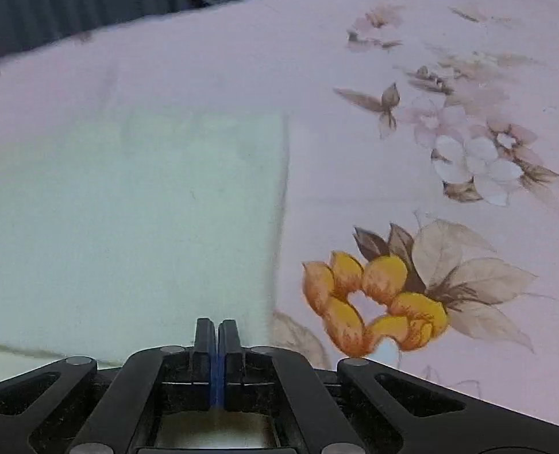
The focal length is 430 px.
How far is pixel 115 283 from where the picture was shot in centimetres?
18.4

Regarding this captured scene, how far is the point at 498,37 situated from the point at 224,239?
1.198 ft

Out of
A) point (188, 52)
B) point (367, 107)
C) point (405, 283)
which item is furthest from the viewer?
point (188, 52)

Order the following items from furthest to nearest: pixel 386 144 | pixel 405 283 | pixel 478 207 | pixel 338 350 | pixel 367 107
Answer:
pixel 367 107, pixel 386 144, pixel 478 207, pixel 405 283, pixel 338 350

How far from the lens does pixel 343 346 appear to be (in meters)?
0.167

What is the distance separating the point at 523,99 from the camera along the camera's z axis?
29.0cm

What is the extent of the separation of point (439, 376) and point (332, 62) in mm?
263

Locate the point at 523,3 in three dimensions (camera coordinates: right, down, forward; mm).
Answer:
(339, -292, 448)

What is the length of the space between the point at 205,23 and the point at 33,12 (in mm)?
1253

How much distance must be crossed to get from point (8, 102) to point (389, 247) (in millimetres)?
343

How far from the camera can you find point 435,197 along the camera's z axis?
0.732 feet

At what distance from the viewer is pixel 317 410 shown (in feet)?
0.237

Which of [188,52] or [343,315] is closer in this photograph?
[343,315]

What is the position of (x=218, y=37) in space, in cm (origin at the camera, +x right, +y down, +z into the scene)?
(-5.3, -17.8, 37.0)

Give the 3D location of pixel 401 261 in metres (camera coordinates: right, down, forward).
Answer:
(0.058, 0.016, 0.196)

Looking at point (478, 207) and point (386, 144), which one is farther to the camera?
point (386, 144)

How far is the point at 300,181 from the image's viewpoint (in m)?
0.233

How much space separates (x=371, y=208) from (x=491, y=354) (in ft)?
0.318

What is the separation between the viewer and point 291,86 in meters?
0.308

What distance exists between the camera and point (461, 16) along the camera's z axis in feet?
1.324

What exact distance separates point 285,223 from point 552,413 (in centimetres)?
15.4

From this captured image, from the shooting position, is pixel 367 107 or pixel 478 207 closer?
pixel 478 207

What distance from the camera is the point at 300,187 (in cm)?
22.9
